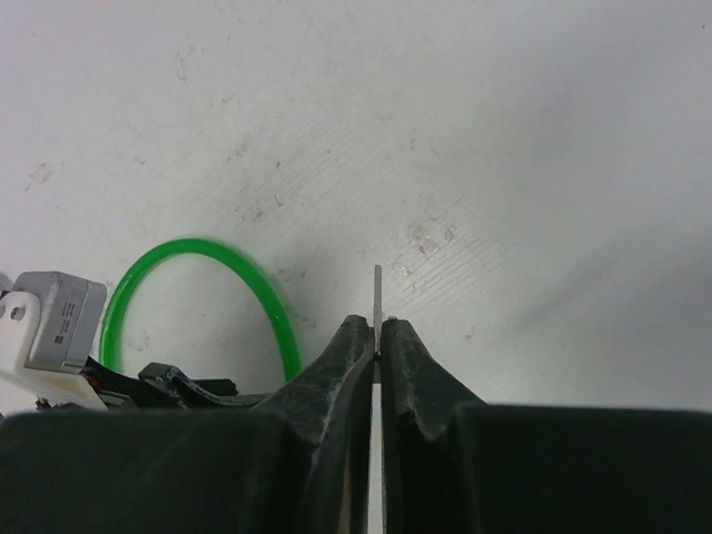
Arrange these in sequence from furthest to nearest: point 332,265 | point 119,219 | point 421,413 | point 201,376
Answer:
point 119,219 > point 201,376 > point 332,265 > point 421,413

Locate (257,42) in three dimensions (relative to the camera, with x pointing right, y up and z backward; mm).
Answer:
(-77, 176, -382)

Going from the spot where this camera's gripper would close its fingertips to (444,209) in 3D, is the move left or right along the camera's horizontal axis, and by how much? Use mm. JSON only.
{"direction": "right", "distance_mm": 54}

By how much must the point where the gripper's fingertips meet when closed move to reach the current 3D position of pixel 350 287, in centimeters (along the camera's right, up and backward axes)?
(-0.9, 0.3, -20.1)

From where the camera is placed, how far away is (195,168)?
0.40m

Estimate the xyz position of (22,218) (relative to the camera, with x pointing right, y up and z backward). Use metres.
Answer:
(-0.315, 0.046, -0.474)

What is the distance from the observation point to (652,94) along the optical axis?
280 millimetres

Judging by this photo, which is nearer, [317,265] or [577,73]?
[577,73]

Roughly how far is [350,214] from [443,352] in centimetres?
11.8

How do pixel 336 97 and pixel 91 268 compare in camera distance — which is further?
pixel 91 268

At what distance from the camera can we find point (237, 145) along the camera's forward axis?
0.39 meters

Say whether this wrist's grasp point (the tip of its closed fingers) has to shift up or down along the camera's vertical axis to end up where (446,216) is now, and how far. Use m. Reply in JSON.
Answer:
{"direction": "up", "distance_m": 0.052}

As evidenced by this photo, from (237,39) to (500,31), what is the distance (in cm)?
20.5

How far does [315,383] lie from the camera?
0.09 meters

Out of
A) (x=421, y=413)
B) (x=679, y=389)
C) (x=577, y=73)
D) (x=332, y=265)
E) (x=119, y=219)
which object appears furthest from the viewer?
(x=119, y=219)

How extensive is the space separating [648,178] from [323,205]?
0.708 ft

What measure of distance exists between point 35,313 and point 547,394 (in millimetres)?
280

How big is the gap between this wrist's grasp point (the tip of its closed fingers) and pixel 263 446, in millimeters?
112

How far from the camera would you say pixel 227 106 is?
39.1 cm

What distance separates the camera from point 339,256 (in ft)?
1.16

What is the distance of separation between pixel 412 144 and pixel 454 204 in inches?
2.06

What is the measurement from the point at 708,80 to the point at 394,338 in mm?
280

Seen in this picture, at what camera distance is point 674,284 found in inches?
10.81

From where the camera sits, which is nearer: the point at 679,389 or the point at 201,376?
the point at 679,389

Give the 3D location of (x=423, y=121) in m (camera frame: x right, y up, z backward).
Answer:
(0.047, 0.101, -0.332)

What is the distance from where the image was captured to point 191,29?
405mm

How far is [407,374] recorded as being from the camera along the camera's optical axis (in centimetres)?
9.5
